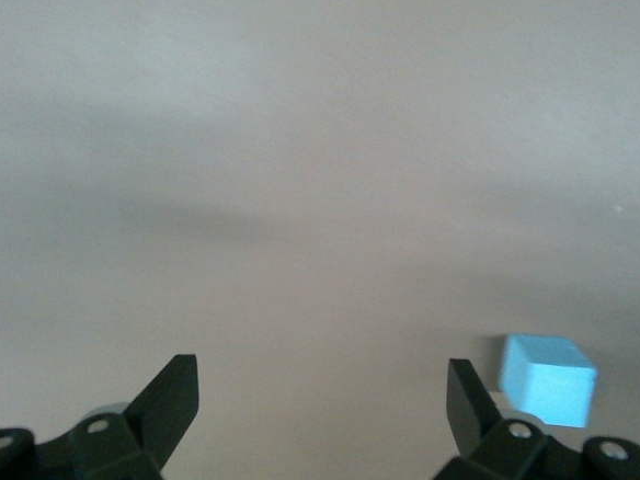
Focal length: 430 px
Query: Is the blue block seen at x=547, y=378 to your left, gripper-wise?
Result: Nope.
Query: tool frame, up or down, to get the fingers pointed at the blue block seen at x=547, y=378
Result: Down.
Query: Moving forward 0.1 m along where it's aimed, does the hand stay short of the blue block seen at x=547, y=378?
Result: Yep.
